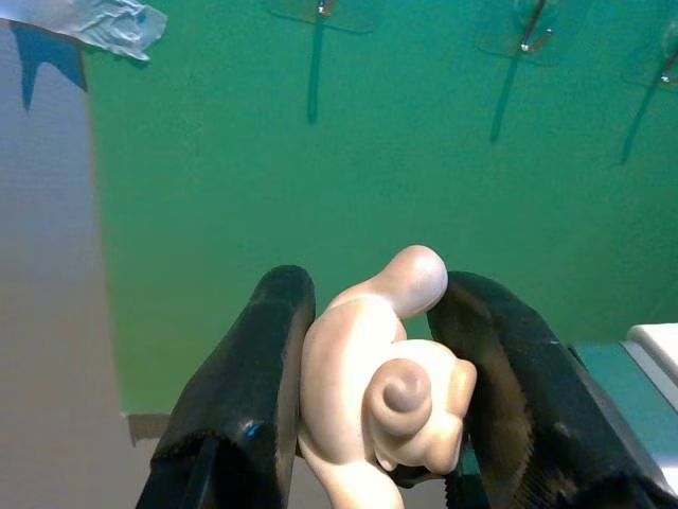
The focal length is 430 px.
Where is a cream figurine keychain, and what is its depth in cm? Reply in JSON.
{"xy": [385, 402], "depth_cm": 7.1}
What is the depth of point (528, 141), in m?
0.26
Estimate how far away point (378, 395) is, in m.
0.07
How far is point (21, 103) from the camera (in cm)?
19.8
